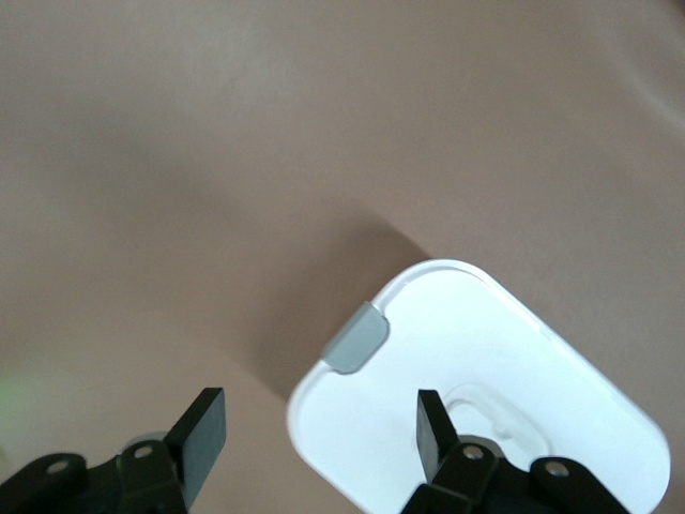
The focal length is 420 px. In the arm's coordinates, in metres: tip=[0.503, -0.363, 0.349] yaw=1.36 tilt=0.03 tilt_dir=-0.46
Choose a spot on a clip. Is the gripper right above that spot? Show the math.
Clip: at (358, 337)
Spot straight below the gripper: (339, 279)
Offset right in the image ≈ 0.018 m
Offset up in the image ≈ -0.026 m
Image right, in the arm's axes = (cos(yaw), sin(yaw)) = (cos(1.36), sin(1.36)) = (0.209, 0.978)
Image up, in the arm's axes = (-sin(yaw), cos(yaw)) = (-0.978, 0.209)
Move = offset right × image right + offset up × image up = 0.018 × (0.209, 0.978) + (-0.026) × (-0.978, 0.209) = (0.029, 0.012) m
Goal = tip + move = (0.503, -0.363) + (0.029, 0.012) = (0.532, -0.351) m
Distance to move = √(0.029² + 0.012²) = 0.031 m
Lined up (within 0.02 m)? 0.031 ≥ 0.02, so no
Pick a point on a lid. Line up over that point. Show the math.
Lid: at (514, 353)
Spot straight below the gripper: (339, 279)
Offset right in the image ≈ 0.157 m
Offset up in the image ≈ -0.046 m
Image right, in the arm's axes = (cos(yaw), sin(yaw)) = (cos(1.36), sin(1.36)) = (0.209, 0.978)
Image up, in the arm's axes = (-sin(yaw), cos(yaw)) = (-0.978, 0.209)
Move = offset right × image right + offset up × image up = 0.157 × (0.209, 0.978) + (-0.046) × (-0.978, 0.209) = (0.078, 0.144) m
Goal = tip + move = (0.503, -0.363) + (0.078, 0.144) = (0.581, -0.219) m
Distance to move = √(0.078² + 0.144²) = 0.164 m
Lined up to begin with (within 0.02 m)? 0.164 ≥ 0.02, so no
